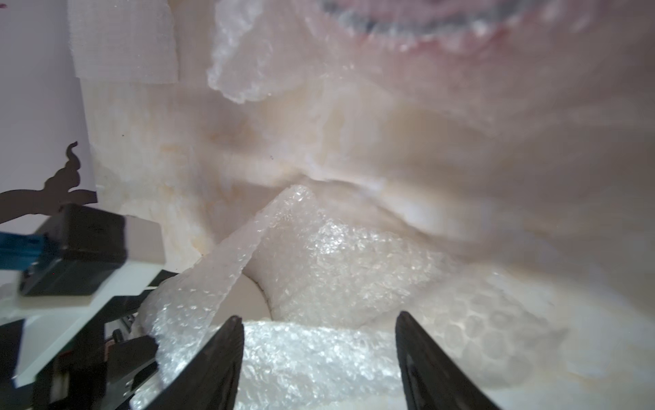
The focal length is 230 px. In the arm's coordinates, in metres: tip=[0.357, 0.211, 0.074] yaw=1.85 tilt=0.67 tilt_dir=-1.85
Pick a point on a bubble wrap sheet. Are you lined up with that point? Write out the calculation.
Bubble wrap sheet: pixel (337, 275)
Spot straight below the gripper: (378, 270)
Offset right in the picture ≈ -0.031 m
Offset up in the picture ≈ -0.012 m
Picture right, in the arm's axes = (cos(yaw), sin(yaw)) = (cos(1.85), sin(1.85)) = (-0.276, 0.961)
Picture up, in the arm's axes = (-sin(yaw), cos(yaw)) = (-0.961, -0.276)
Move = offset right × picture right + offset up × picture up = -0.031 × (-0.276, 0.961) + (-0.012) × (-0.961, -0.276) = (0.020, -0.026) m
Goal = tip + move = (0.357, 0.211) + (0.020, -0.026) = (0.377, 0.185) m
Distance to move = √(0.020² + (-0.026)²) = 0.033 m
Lined up (within 0.02 m)? 0.033 ≥ 0.02, so no
